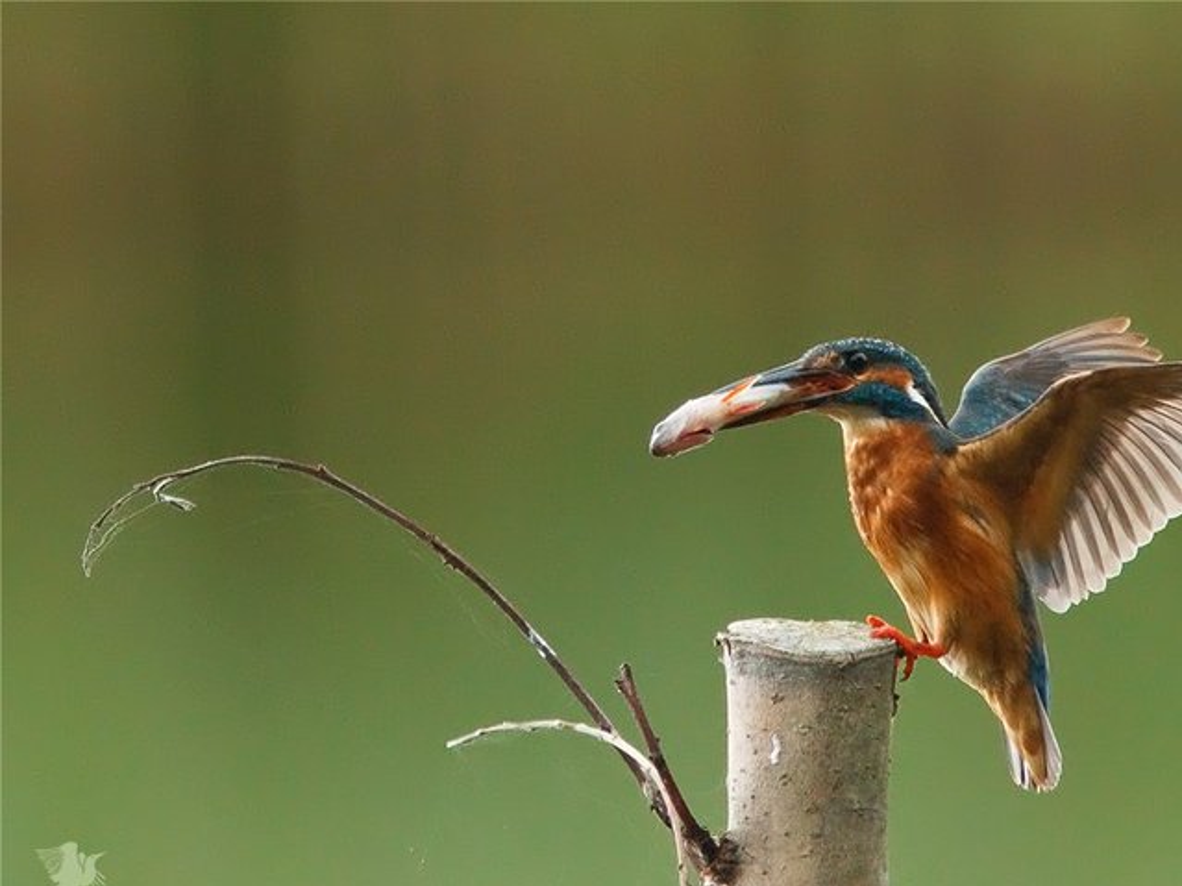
Prompt: The surface at <1014, 681> — depth? Reply in plain English.
Response: Around 76.5 cm.

Prompt: Can you tell how far the kingfisher at <1018, 483> is from the camera? Reply in plain English.
Response: It's roughly 75.5 cm from the lens.

Prompt: How far apart, point to point, are the bare twig at <452, 559> and the kingfisher at <1018, 483>? Reply in plain English.
Response: Approximately 16.9 cm.

Prompt: How much distance lies between the surface at <1136, 452> and the surface at <837, 389>, point to point? Reply in plain English.
Response: approx 8.5 cm

Prompt: Could you work out the distance between the surface at <788, 779> and the surface at <1014, 681>? Reply in plain English.
Response: About 11.7 cm apart.

Prompt: camera to the bare twig at <452, 559> distance pls
Reply in plain English.
Response: Close to 67.2 cm.

Prompt: What's the camera's distance to the surface at <788, 779>? Reply in plain English.
Response: It's 66.8 cm away.

